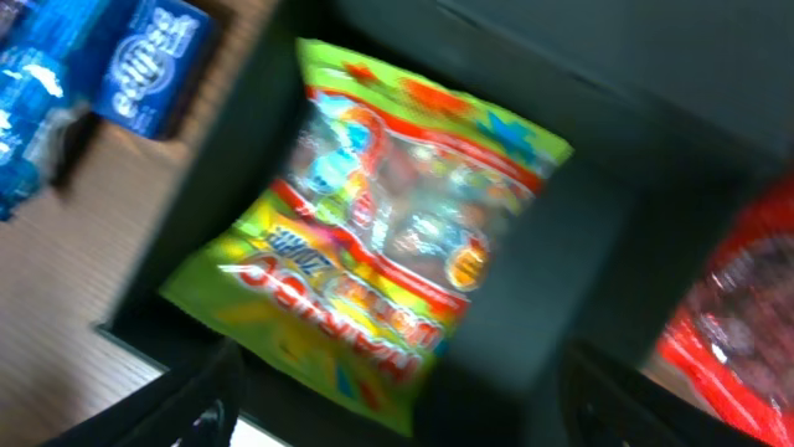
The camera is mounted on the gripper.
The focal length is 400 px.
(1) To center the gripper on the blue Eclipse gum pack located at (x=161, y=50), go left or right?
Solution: left
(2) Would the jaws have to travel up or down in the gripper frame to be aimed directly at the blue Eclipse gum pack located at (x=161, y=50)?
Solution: up
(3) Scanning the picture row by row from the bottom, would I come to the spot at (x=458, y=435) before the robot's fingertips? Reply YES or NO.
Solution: YES
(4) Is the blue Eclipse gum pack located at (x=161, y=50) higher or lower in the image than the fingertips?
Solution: higher
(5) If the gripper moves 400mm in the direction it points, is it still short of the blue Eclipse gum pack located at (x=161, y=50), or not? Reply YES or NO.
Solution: NO
